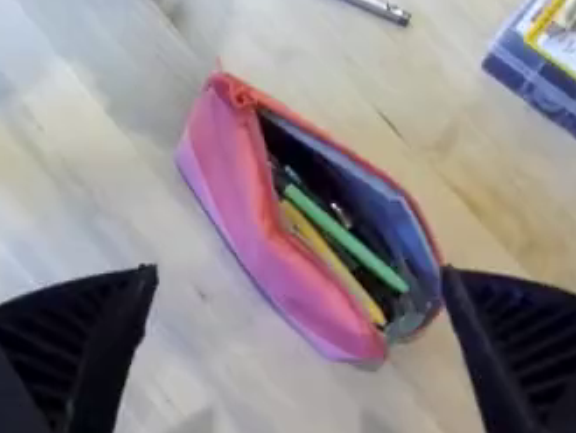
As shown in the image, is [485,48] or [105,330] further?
[485,48]

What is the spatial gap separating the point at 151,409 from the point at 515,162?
0.353 meters

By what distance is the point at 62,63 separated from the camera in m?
0.520

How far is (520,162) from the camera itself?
543mm

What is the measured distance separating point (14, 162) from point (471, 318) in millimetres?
423

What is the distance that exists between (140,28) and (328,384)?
328 mm

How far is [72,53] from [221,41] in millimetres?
122

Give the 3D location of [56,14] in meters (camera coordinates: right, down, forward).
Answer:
(-0.192, -0.167, 0.535)

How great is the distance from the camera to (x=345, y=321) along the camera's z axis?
1.316 feet

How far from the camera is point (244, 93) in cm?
42.5

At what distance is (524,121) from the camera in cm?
55.7

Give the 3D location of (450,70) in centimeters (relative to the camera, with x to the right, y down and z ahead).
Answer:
(14.4, -12.8, 56.5)

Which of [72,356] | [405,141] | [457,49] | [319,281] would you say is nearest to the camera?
[72,356]

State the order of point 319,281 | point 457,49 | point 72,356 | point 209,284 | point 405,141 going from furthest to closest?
point 457,49 > point 405,141 > point 209,284 > point 319,281 > point 72,356

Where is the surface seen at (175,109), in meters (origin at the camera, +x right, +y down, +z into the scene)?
(-0.091, -0.087, 0.520)

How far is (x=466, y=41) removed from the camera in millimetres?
579

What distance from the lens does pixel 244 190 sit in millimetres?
442

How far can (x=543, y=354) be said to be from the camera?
0.138m

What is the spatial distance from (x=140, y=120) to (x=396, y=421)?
0.302 meters

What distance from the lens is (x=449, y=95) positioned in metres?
0.556

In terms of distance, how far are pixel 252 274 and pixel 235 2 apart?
0.813 ft

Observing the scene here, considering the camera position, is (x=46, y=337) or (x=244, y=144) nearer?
(x=46, y=337)

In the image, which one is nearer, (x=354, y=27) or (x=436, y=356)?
(x=436, y=356)
